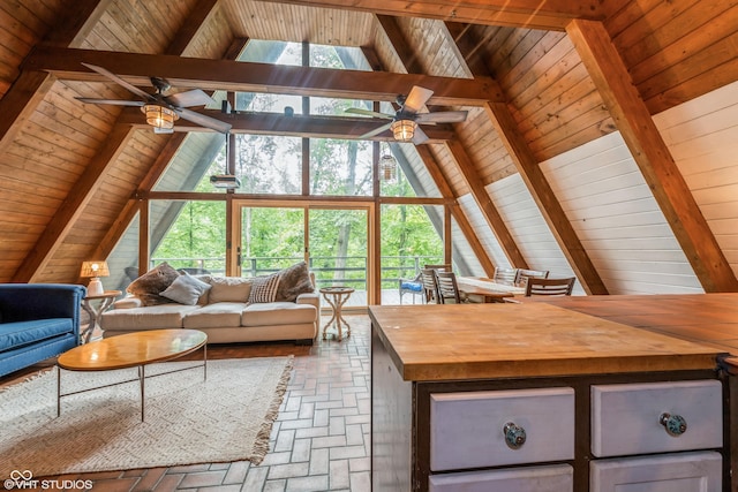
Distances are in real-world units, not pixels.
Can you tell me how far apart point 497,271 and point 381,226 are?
206 cm

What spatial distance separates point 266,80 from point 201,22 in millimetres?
1609

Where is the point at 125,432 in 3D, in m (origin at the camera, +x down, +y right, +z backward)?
(1.15, -1.50, -2.04)

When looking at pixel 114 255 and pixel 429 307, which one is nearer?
pixel 429 307

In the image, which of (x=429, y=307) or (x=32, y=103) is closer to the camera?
(x=429, y=307)

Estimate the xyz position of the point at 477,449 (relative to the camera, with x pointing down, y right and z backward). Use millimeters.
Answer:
(424, 227, -693)

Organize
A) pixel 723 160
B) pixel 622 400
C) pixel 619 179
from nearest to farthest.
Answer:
pixel 622 400
pixel 723 160
pixel 619 179

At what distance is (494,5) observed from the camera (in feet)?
6.81

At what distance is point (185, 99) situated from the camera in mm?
2904

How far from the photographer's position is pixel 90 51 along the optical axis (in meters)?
2.93

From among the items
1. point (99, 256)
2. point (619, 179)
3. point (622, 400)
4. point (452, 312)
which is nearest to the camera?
point (622, 400)

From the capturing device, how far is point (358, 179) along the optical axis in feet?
18.9

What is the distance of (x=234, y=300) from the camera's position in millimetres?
4266

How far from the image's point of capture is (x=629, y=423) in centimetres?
74

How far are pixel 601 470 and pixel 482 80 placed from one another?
354 cm

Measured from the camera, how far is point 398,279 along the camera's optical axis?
5914 mm

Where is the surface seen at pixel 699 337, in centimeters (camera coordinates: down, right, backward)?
(25, 91, -92)

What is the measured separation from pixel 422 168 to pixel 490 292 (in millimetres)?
3045

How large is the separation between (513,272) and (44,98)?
5.43 meters

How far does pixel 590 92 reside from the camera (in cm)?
262

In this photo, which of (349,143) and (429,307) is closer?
(429,307)

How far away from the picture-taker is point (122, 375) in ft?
9.67

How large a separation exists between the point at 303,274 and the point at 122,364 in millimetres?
2440
